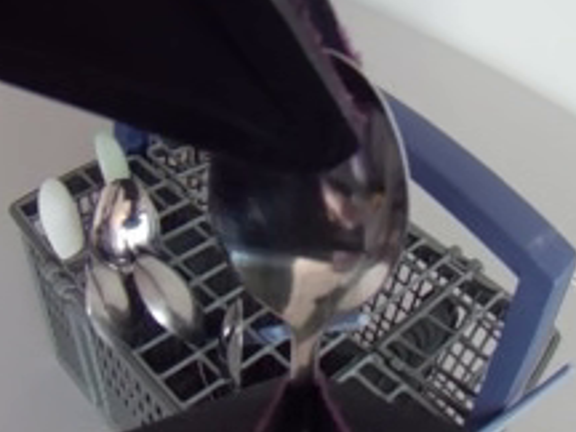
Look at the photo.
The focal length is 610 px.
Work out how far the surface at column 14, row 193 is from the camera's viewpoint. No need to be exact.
~45 cm

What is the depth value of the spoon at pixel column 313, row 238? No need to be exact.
~9 cm

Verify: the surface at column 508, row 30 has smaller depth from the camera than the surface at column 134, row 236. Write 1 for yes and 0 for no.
0

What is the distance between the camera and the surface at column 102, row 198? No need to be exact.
~23 cm

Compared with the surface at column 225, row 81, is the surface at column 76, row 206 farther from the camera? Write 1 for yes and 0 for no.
1

